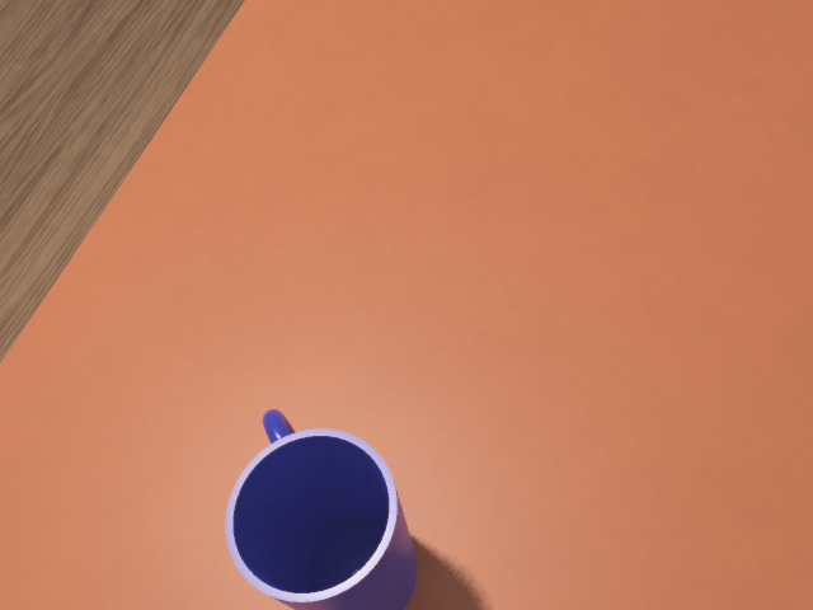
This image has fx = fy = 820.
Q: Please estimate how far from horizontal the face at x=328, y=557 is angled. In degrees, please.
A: 0°
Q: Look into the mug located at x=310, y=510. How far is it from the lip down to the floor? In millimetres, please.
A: 95 mm
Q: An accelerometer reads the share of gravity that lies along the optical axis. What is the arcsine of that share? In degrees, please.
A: 56°
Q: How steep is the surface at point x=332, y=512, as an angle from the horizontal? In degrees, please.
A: 86°
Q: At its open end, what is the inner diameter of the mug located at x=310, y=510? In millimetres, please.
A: 67 mm
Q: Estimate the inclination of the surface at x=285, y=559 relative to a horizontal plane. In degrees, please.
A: 86°
